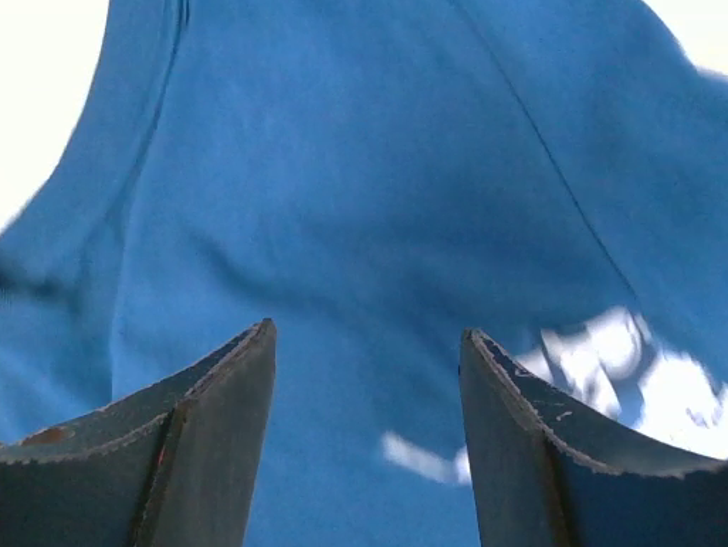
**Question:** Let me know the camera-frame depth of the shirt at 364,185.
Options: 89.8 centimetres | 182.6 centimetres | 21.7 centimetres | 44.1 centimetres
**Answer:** 21.7 centimetres

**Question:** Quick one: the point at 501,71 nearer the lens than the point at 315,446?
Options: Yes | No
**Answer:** Yes

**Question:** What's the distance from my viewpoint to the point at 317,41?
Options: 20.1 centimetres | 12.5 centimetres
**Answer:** 20.1 centimetres

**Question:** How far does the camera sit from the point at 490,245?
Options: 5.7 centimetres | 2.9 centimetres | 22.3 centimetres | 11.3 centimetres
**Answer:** 22.3 centimetres

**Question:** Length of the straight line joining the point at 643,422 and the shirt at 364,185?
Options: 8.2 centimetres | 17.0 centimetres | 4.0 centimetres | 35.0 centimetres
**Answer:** 17.0 centimetres

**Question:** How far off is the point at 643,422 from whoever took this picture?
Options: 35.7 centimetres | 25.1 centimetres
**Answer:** 25.1 centimetres

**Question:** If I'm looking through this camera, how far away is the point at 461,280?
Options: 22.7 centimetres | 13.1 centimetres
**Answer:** 22.7 centimetres

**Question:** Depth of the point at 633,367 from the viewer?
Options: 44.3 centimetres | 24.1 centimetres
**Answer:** 24.1 centimetres

